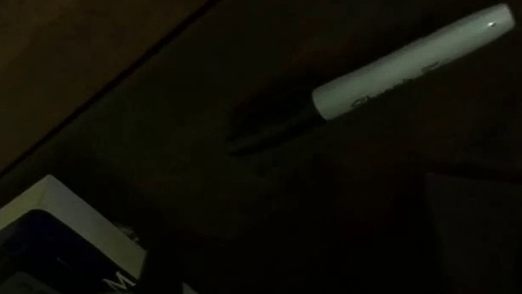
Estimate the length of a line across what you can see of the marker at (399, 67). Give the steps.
Actual size ≈ 13.4 cm
Edges: (231, 146), (511, 16)
Apparent size = sqrt((511 - 231)^2 + (146 - 16)^2) = 309 px
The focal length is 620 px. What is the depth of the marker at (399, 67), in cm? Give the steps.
Distance = focal length * actual size / apparent size = 620 * 13.4 / 309 = 26.9 cm
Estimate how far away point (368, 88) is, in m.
0.272
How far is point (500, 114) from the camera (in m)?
0.296
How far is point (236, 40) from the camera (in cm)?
28.4
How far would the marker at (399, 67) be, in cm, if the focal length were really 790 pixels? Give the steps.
Distance = focal length * actual size / apparent size = 790 * 13.4 / 309 = 34.3 cm
